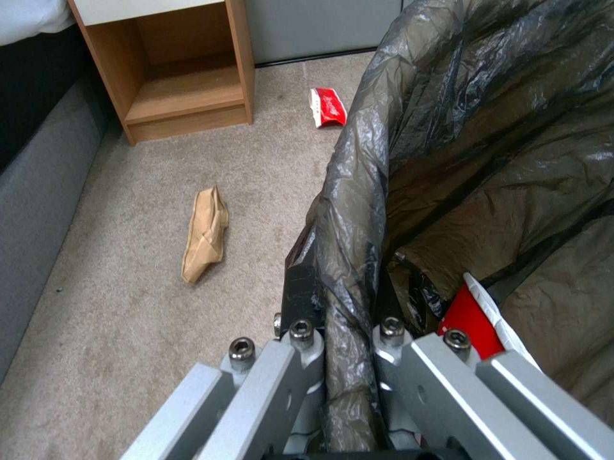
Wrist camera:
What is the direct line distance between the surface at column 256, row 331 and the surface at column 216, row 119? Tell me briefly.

approx 519 mm

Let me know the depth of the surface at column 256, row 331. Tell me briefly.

Roughly 521 mm from the viewpoint.

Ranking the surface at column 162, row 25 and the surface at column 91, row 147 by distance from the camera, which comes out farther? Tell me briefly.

the surface at column 162, row 25

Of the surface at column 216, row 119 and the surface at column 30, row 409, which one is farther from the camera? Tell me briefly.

The surface at column 216, row 119, it's more distant.

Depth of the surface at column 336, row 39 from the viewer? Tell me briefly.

Around 1007 mm.

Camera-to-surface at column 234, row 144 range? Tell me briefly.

Close to 808 mm.

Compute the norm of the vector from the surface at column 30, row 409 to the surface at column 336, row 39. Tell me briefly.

About 1002 mm, straight-line.

